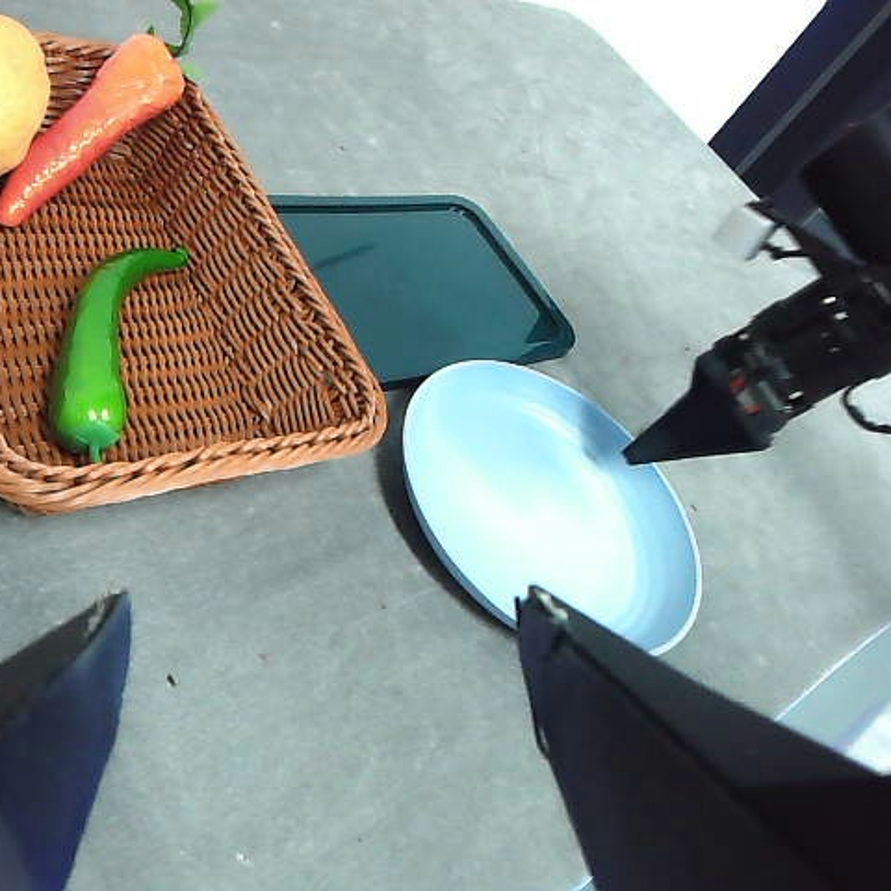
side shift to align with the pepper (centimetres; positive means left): 10.3
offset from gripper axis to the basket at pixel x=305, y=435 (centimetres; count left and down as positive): [1.0, 5.4]
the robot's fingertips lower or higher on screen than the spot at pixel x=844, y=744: higher
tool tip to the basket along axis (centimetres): 23.5
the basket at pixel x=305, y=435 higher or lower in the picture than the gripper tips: higher
